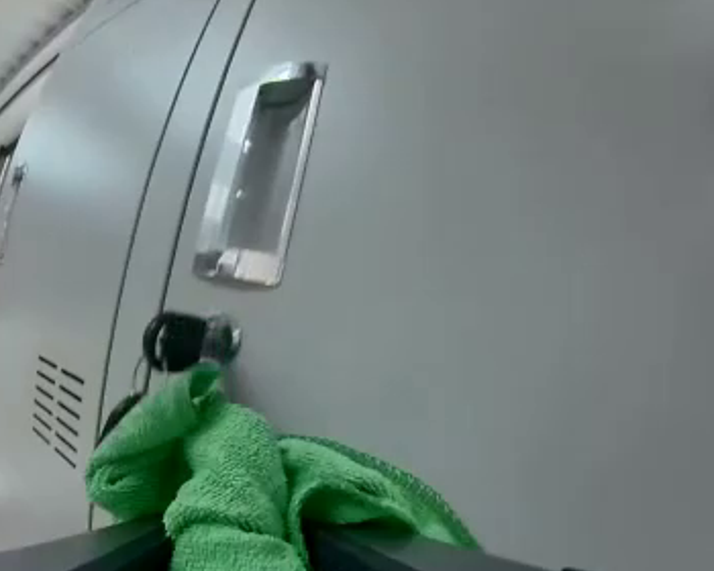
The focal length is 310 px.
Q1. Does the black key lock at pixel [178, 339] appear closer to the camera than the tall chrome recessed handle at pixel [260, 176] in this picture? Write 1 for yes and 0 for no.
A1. 1

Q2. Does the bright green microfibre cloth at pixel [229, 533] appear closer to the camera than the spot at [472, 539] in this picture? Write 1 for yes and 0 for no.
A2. 1

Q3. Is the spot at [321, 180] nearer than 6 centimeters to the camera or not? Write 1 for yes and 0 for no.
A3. 0

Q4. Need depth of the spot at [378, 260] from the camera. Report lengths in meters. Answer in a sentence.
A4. The distance from the camera to the spot at [378, 260] is 0.109 meters.

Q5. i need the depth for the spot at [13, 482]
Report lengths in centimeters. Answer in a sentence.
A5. Along the camera's viewing axis, the spot at [13, 482] is 11.4 centimeters out.

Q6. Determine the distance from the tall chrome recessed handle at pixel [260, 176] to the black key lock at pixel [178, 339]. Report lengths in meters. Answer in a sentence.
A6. As the crow flies, the tall chrome recessed handle at pixel [260, 176] to the black key lock at pixel [178, 339] is 0.076 meters.

